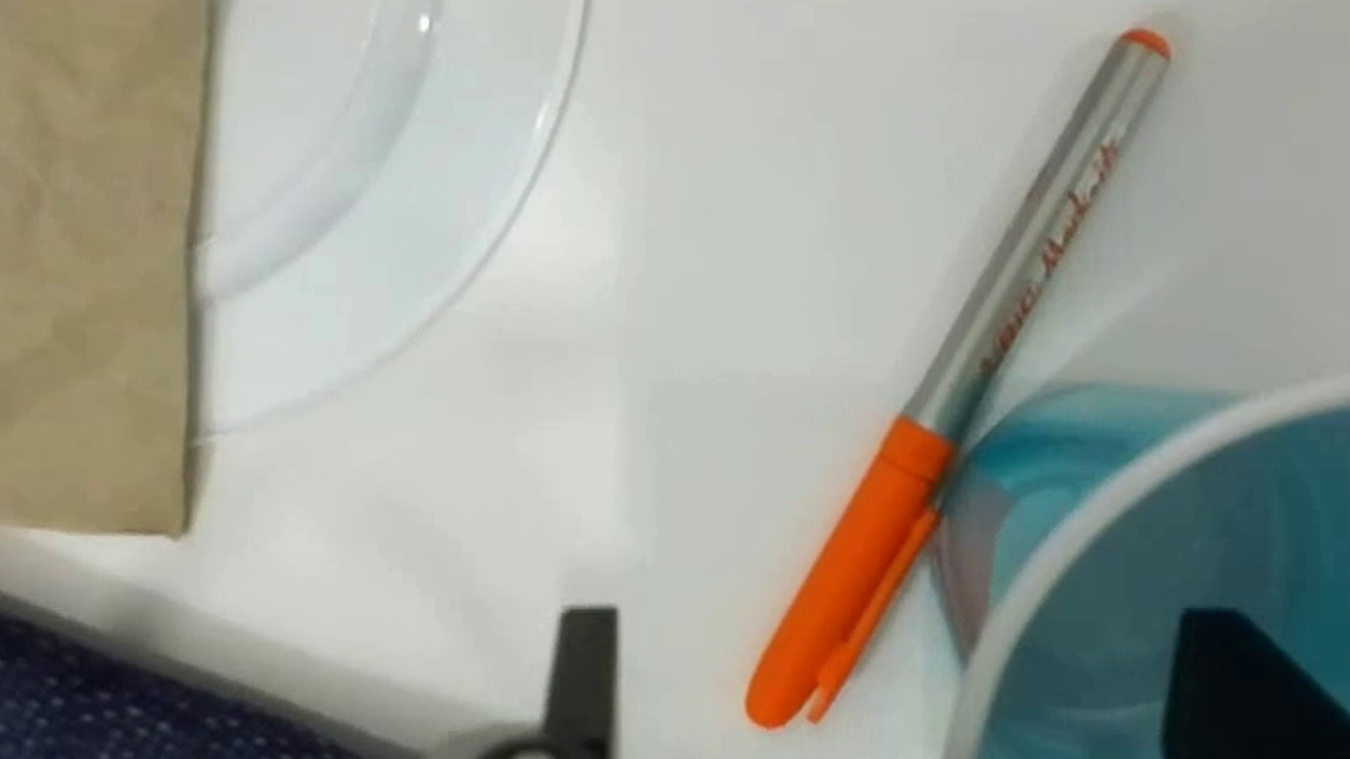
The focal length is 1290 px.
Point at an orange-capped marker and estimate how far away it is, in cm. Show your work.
Pixel: (962, 366)
Edge pixels: (770, 727), (1164, 39)
Size in the image = sqrt((1164 - 770)^2 + (727 - 39)^2) = 793 px
True size ≈ 14.1 cm
Depth = focal length * true size / size in the image = 1290 * 14.1 / 793 = 22.9 cm
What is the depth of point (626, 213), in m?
0.233
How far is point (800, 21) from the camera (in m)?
0.224
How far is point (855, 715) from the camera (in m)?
0.255
